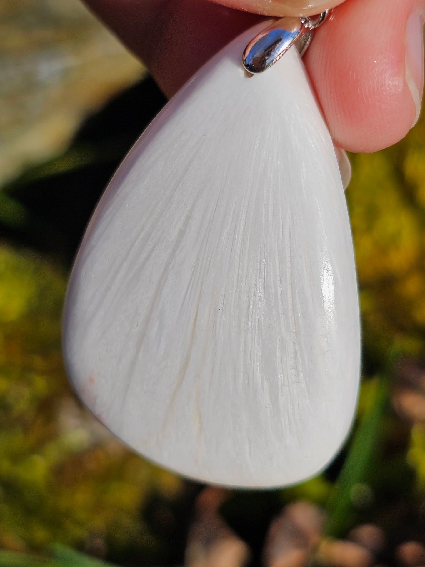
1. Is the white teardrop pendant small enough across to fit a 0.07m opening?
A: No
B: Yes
B: Yes
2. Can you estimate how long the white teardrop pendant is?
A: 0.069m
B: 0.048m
B: 0.048m
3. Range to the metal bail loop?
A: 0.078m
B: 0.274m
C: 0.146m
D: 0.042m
A: 0.078m
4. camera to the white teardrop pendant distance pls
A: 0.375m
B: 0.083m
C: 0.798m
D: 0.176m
B: 0.083m
